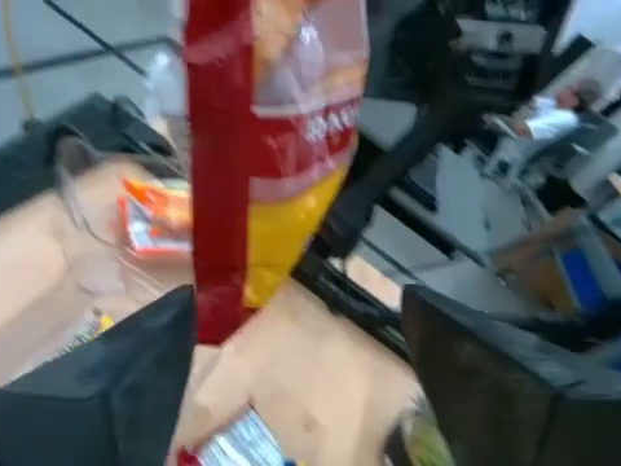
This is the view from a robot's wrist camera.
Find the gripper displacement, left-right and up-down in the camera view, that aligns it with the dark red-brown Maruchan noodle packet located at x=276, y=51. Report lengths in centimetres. Left by 0.7 cm and up by 6.2 cm
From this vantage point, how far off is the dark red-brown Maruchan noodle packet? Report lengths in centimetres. Approx. 9.0 cm
